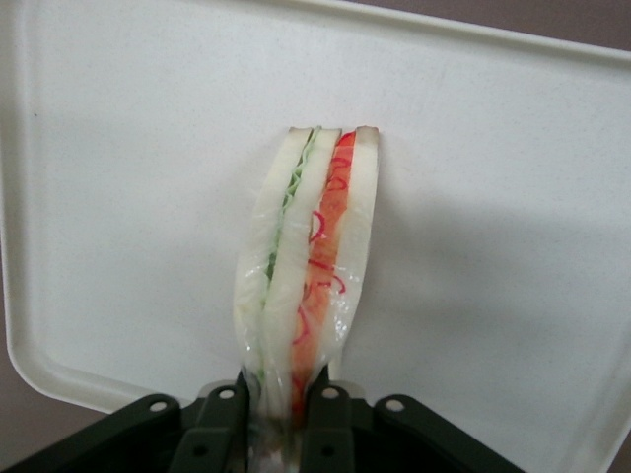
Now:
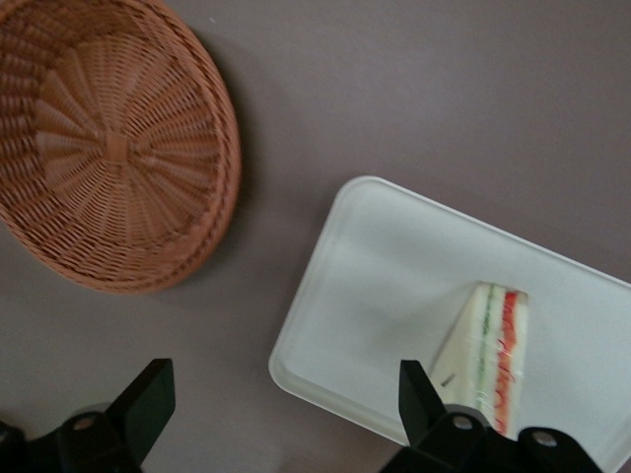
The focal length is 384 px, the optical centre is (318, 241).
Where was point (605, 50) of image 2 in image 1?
out of view
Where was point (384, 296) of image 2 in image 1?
[145, 195]
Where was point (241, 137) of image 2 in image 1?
out of view
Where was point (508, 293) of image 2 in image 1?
[342, 136]
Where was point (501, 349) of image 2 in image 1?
[316, 228]
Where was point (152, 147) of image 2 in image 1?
out of view
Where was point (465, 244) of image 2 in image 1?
[244, 58]
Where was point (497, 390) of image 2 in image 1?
[301, 310]
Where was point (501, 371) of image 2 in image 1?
[314, 270]
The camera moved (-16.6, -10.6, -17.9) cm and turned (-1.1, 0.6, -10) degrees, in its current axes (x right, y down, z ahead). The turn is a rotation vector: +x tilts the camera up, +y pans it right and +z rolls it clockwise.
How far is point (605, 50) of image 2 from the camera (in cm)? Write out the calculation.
In image 1: out of view, so can't triangulate
Estimated depth: about 31.0 cm
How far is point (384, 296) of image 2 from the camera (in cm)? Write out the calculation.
In image 1: (145, 195)
Lens distortion: small
With the camera's turn undone = (145, 195) rotated by (1.1, -0.6, 10) degrees = (151, 157)
Shift in x = 151 - 384 = -233 px
Pixels from centre = 151 - 318 = -167 px
Depth = (focal length * move right - pixels from centre * move ahead) / shift = (384 * (-16.6) - (-167) * (-17.9)) / (-233) = (-6374.4 - 2989.3) / (-233) = -9363.7 / (-233) = 40.2 cm
